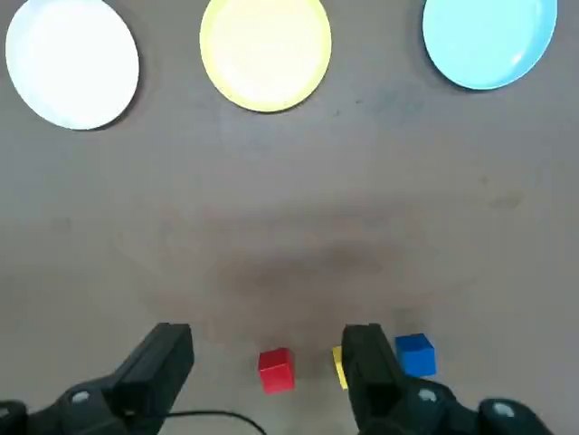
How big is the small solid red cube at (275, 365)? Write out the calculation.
True span ≈ 6.4 cm
Edge pixels: (272, 351), (281, 391)
Span in pixels = √((281 − 272)² + (391 − 351)²) = 41 px
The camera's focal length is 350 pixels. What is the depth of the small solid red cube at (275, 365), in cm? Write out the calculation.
Distance from the camera = focal length × true span / span in pixels = 350 × 6.4 / 41 = 54.6 cm
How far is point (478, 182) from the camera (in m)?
0.553
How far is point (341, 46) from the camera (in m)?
0.509
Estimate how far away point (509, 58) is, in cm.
51.2
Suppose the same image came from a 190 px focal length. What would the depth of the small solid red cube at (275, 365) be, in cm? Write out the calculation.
Distance from the camera = focal length × true span / span in pixels = 190 × 6.4 / 41 = 29.7 cm
